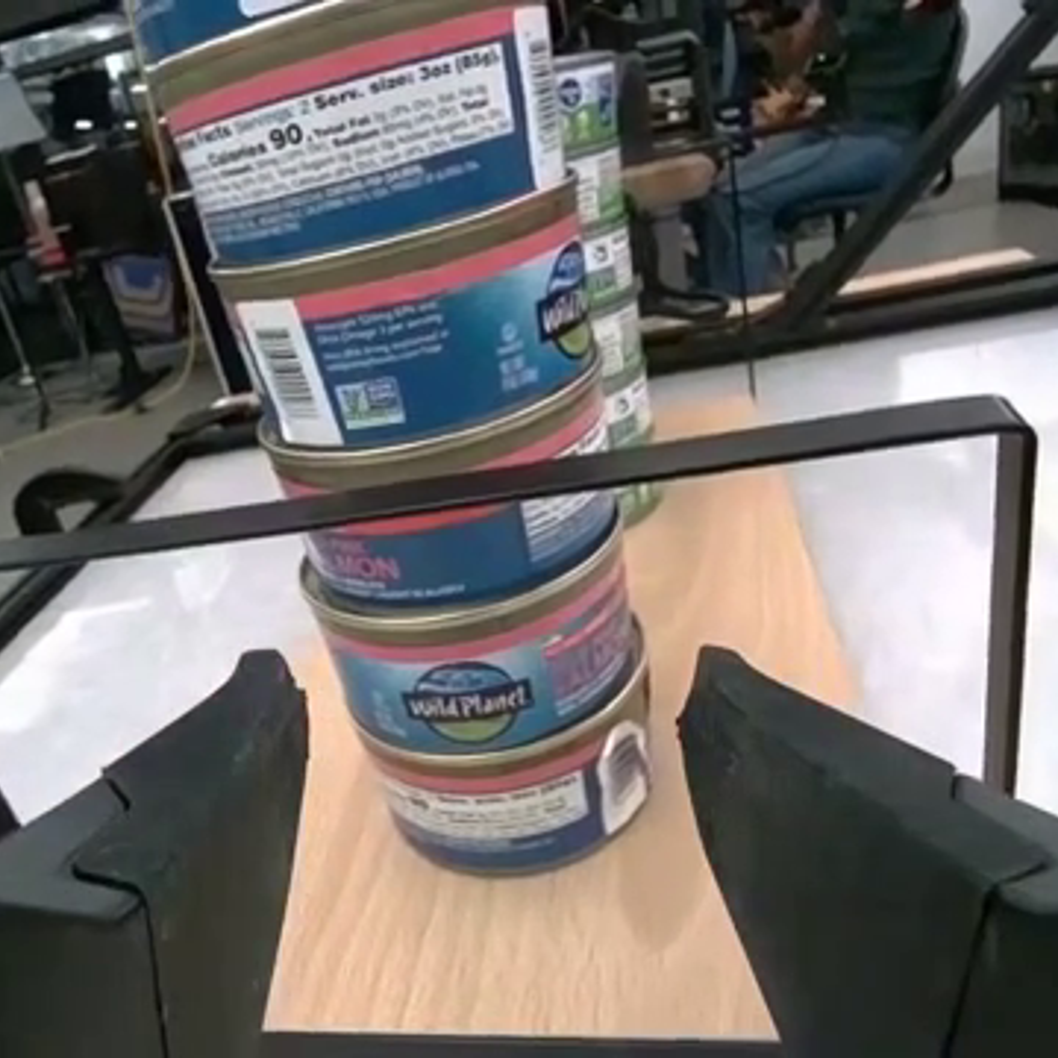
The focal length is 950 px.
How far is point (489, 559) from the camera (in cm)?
22.2
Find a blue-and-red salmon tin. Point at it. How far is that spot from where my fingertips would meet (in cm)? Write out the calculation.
Where the fingertips would meet: at (491, 706), depth ≈ 11.0 cm
Blue-and-red salmon tin: at (365, 119), depth ≈ 17.7 cm
Forward = object depth - fingertip depth = 17.7 - 11.0 = 6.7 cm
Right of the fingertips ≈ -1.7 cm
Down from the fingertips ≈ -9.7 cm
Straight-line distance = sqrt(forward^2 + right^2 + down^2) = sqrt(6.7^2 + (-1.7)^2 + (-9.7)^2) = 11.9 cm
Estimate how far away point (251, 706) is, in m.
0.090
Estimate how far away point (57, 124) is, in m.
4.567
